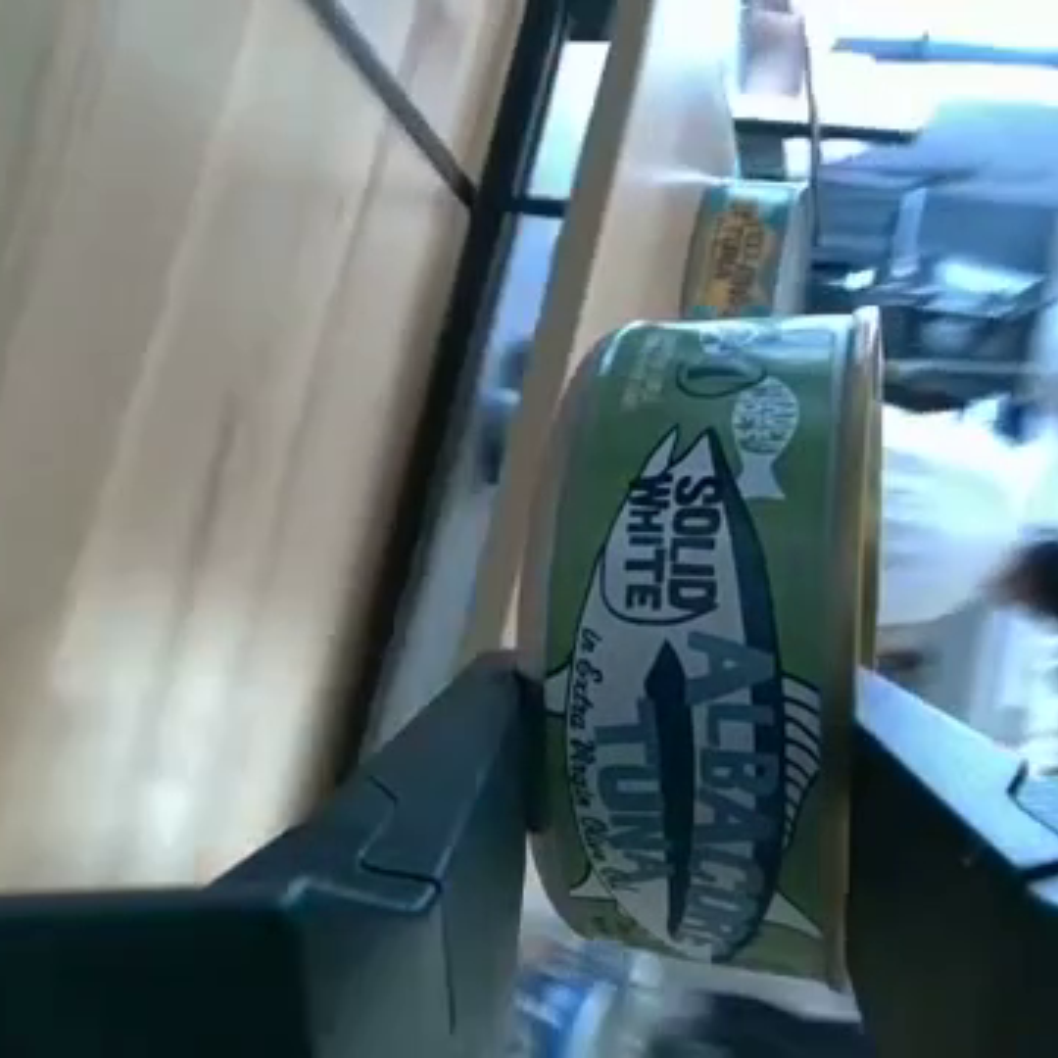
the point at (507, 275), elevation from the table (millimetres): 20
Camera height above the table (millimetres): 229
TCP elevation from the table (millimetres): 212
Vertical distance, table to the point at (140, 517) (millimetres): 0
